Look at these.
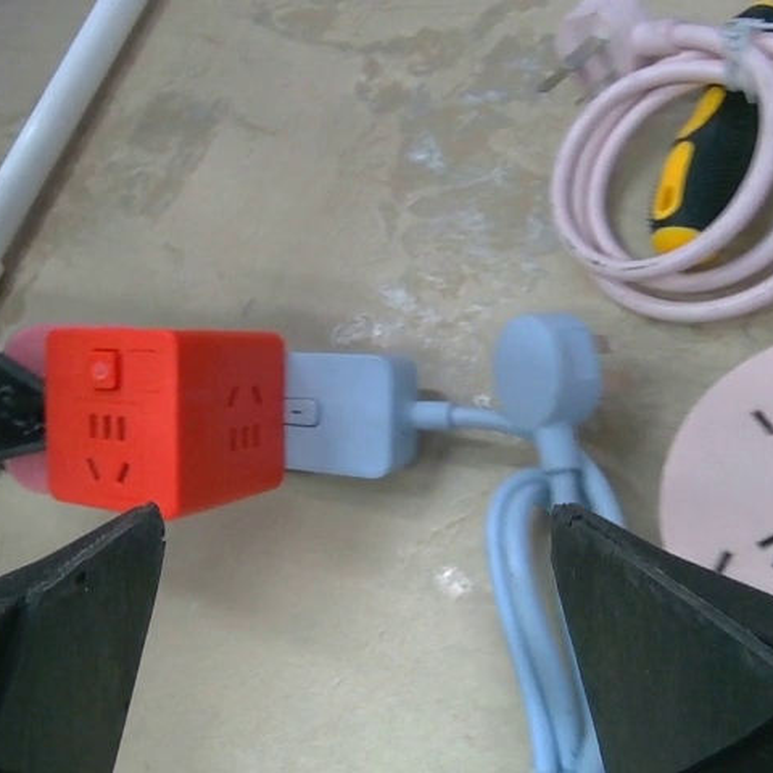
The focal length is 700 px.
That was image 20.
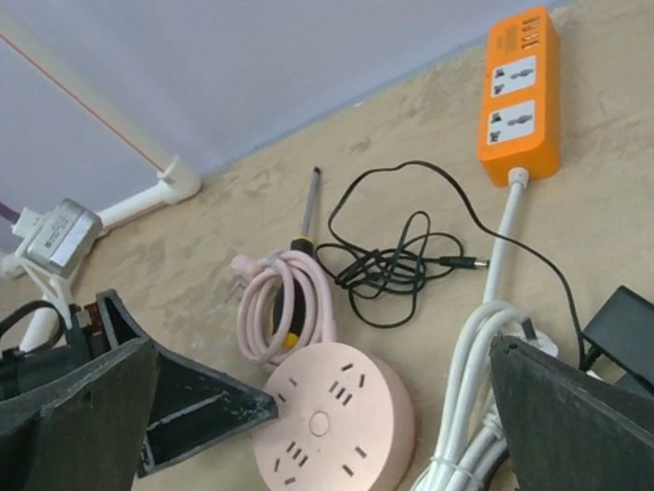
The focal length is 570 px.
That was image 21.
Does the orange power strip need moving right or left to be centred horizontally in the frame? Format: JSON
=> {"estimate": "left"}
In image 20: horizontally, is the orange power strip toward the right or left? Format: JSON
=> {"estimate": "left"}
